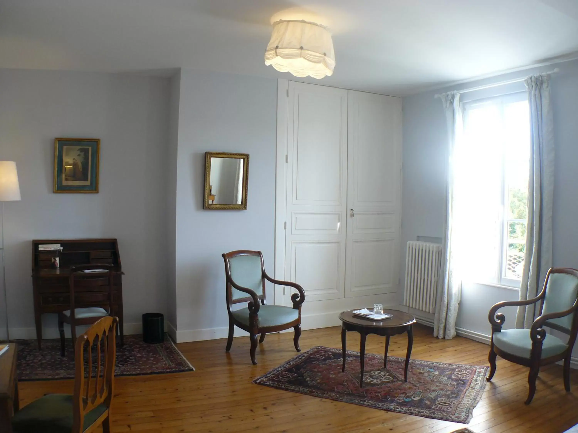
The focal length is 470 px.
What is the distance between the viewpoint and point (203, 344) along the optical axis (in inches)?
188

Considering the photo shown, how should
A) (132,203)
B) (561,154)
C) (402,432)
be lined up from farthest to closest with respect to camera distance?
(132,203), (561,154), (402,432)

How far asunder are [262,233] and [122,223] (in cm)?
152

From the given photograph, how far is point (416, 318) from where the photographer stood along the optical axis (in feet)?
19.0

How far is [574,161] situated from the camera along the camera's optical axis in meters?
4.20

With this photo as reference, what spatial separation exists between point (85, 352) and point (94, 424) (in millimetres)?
2521

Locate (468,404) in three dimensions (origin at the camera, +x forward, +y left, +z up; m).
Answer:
(3.45, -1.31, -1.37)

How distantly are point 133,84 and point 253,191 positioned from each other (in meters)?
1.74

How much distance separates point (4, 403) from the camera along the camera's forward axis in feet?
6.15

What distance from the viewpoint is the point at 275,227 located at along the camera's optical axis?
520 centimetres

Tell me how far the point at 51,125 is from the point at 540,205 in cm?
486

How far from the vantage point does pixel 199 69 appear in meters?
4.81

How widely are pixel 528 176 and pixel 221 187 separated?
2983mm

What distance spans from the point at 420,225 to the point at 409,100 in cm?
157

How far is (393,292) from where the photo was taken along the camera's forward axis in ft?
19.8

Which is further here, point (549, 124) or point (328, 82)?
point (328, 82)

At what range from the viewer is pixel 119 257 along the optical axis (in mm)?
4805

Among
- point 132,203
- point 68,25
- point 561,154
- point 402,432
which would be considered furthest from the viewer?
point 132,203

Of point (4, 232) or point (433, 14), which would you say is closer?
point (433, 14)

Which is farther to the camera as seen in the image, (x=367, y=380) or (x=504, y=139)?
(x=504, y=139)

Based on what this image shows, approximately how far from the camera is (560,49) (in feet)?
13.2

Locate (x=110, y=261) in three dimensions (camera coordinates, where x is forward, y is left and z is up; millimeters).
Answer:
(4816, 1816, -458)

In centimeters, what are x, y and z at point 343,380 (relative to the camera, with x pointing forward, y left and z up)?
(385, -44, -133)
